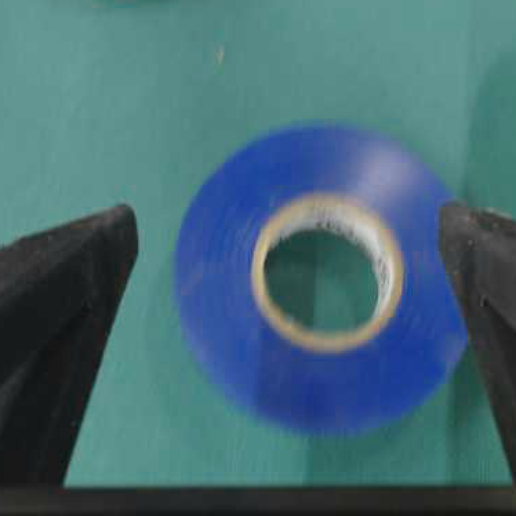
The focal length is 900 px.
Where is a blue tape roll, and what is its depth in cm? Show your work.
Position in the image: (351, 385)
Edges: (298, 129), (335, 432)
Size in the image = √((335 − 298)² + (432 − 129)²) = 305 px
Physical size ≈ 7.5 cm
Distance = focal length × physical size ÷ size in the image = 900 × 7.5 ÷ 305 = 22.1 cm
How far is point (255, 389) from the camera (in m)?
0.207
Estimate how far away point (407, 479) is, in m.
0.223
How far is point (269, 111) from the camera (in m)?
0.251
